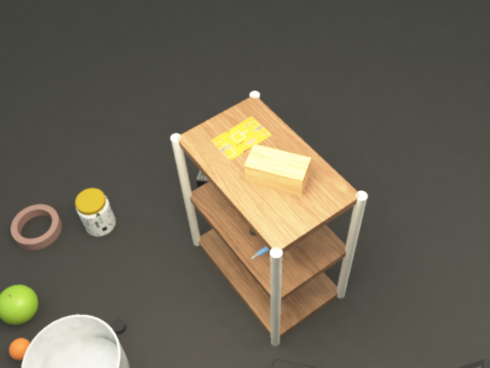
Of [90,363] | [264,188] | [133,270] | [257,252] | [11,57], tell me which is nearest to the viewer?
[264,188]

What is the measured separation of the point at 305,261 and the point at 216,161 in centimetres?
23.8

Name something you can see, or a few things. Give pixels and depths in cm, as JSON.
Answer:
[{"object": "ball", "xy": [18, 348], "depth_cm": 106.1}]

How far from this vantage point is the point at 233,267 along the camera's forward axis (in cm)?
117.1

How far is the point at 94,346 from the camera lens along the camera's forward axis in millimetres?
1093

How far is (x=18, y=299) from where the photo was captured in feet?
3.571

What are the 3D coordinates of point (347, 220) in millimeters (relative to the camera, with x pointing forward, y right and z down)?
(1247, 224, 80)

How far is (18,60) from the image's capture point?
5.263 feet

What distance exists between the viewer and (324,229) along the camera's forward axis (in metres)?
1.026

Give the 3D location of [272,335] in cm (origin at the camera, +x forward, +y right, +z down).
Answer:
(104.6, 5.1, 27.7)

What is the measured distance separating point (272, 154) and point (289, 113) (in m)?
0.588

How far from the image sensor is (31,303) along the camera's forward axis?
3.611 ft

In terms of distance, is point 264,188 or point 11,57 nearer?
point 264,188

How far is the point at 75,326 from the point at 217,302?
0.274m

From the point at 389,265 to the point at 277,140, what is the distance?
0.416 metres

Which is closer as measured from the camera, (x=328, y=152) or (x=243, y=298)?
(x=243, y=298)

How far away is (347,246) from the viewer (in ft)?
3.215

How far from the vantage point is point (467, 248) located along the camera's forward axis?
46.99 inches
